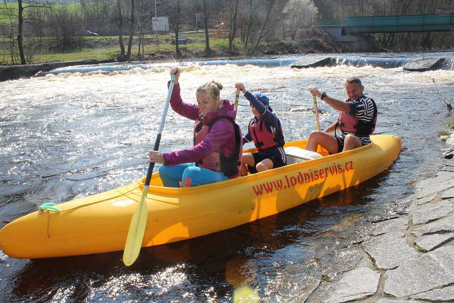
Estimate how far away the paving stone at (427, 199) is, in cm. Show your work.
Endpoints: (415, 202), (437, 195)
Real span ≈ 21.0 cm
Span in pixels = sqrt((437 - 415)^2 + (202 - 195)^2) = 23 px
Focal length ≈ 430 px
Depth = focal length * real span / span in pixels = 430 * 21.0 / 23 = 392.6 cm
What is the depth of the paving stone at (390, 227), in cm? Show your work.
Endpoints: (372, 231), (408, 224)
Real span ≈ 31.9 cm
Span in pixels = sqrt((408 - 372)^2 + (231 - 224)^2) = 37 px
Depth = focal length * real span / span in pixels = 430 * 31.9 / 37 = 370.7 cm
